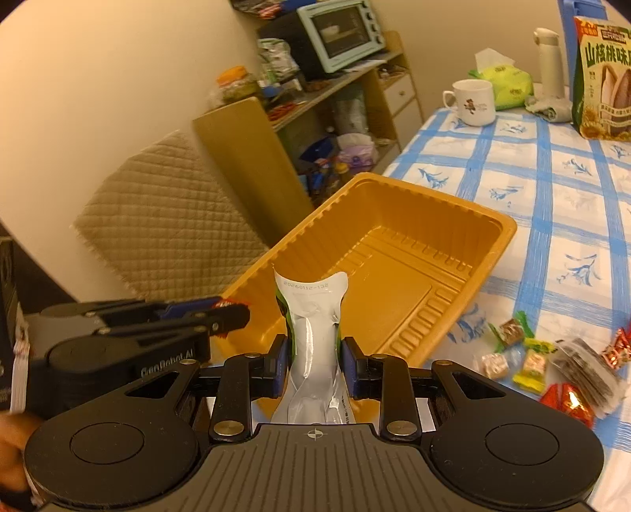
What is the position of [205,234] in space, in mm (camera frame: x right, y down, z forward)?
(-343, -119, 876)

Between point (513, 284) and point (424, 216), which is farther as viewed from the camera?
point (424, 216)

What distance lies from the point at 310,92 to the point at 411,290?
85.1 cm

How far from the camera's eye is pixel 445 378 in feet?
0.251

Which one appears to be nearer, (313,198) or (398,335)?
(398,335)

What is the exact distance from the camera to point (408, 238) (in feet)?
1.162

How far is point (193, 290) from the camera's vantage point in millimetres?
883

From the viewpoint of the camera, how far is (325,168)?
40.18 inches

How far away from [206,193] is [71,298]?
621mm

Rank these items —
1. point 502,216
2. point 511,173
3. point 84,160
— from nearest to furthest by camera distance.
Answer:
1. point 502,216
2. point 511,173
3. point 84,160

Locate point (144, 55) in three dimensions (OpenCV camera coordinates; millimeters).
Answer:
(-582, -746, 677)

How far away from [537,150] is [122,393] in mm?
580

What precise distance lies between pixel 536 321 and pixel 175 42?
123.9 cm

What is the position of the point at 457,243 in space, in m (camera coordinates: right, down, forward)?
(0.155, -0.032, 0.295)

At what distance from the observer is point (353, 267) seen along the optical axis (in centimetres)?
35.9

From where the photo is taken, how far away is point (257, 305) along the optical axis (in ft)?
1.101

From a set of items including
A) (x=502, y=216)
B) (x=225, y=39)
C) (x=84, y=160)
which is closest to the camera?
(x=502, y=216)

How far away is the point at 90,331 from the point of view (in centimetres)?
12.8

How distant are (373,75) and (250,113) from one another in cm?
59.6

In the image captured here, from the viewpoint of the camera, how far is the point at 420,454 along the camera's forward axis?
0.048 metres

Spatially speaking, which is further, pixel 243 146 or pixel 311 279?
pixel 243 146

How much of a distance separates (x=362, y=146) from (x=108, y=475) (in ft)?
3.862

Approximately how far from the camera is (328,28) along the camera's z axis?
2.784 ft
